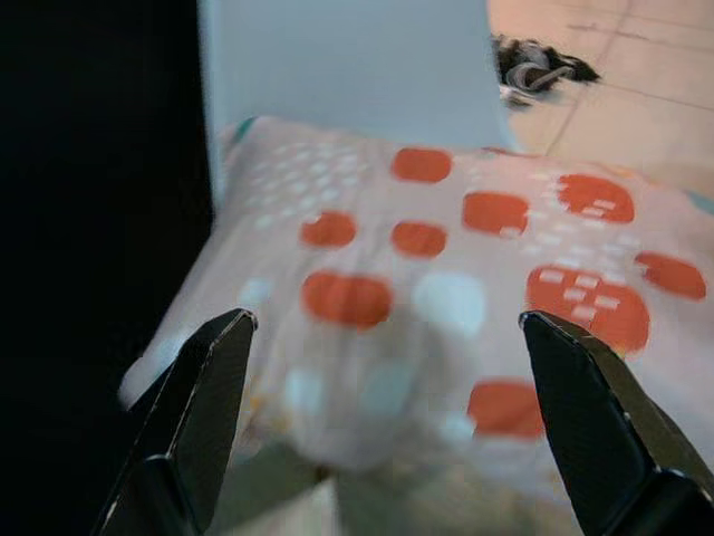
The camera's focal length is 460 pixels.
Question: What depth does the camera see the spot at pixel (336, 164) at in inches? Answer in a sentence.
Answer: Seen from the camera, the spot at pixel (336, 164) lies at a depth of 17.7 inches.

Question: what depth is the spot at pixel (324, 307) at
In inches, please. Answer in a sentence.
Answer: From where the picture was taken, the spot at pixel (324, 307) is about 13.6 inches away.

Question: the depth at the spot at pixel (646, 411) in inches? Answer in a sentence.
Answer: The spot at pixel (646, 411) has a depth from the camera of 2.9 inches.

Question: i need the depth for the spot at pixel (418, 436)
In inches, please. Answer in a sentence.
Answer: From the lens, the spot at pixel (418, 436) is about 12.5 inches away.

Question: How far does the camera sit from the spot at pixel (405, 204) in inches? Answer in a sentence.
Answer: The spot at pixel (405, 204) has a depth from the camera of 15.7 inches.

